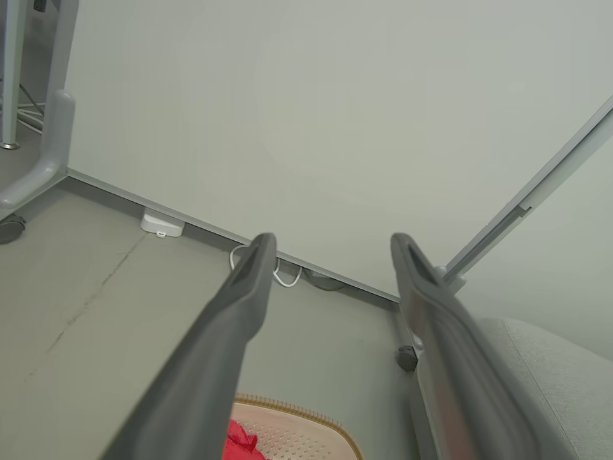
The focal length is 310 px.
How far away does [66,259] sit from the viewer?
25.74 inches

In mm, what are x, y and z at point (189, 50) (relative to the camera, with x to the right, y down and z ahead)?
(-211, -326, 577)

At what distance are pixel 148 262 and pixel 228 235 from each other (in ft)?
0.60

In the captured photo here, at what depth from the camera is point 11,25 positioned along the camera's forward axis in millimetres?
666

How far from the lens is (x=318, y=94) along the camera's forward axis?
23.90 inches

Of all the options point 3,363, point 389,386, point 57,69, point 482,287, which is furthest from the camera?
point 482,287

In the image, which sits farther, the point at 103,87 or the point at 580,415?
the point at 103,87

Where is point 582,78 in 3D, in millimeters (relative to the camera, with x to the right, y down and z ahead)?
(561, -310, 550)

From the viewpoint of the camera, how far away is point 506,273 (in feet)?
2.81

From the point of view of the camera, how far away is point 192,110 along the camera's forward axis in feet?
2.10

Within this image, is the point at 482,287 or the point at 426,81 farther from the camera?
the point at 482,287

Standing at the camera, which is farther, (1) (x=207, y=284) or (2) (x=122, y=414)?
(1) (x=207, y=284)

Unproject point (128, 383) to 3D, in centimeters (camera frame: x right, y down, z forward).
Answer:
(-28.9, 25.1, 54.3)

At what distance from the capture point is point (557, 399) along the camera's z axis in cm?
43.5

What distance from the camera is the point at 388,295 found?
923 mm

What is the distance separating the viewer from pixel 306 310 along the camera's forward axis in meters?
0.84

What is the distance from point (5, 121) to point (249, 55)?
628 millimetres

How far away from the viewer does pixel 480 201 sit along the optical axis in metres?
0.73

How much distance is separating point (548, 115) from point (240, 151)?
668 mm

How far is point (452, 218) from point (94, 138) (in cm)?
82.8

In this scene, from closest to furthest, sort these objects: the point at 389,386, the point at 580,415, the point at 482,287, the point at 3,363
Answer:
the point at 580,415 < the point at 3,363 < the point at 389,386 < the point at 482,287

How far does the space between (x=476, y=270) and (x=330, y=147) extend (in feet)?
1.85

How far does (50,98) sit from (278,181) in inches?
18.24
